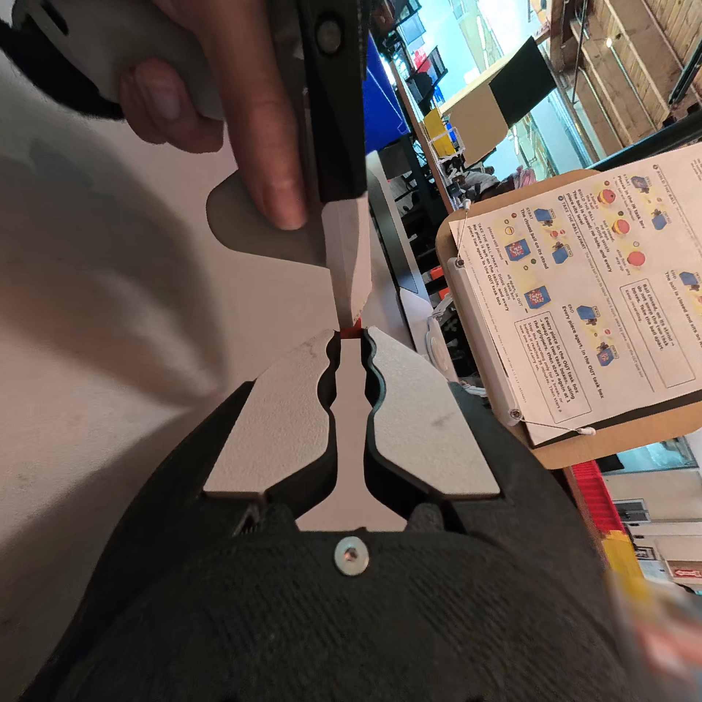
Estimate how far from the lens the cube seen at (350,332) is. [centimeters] 13.4 cm.
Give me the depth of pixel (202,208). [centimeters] 20.0 cm.
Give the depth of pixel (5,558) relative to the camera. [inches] 3.6 in.
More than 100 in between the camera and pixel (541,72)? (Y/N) N.
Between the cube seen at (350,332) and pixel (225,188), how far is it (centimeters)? 7.2 cm.
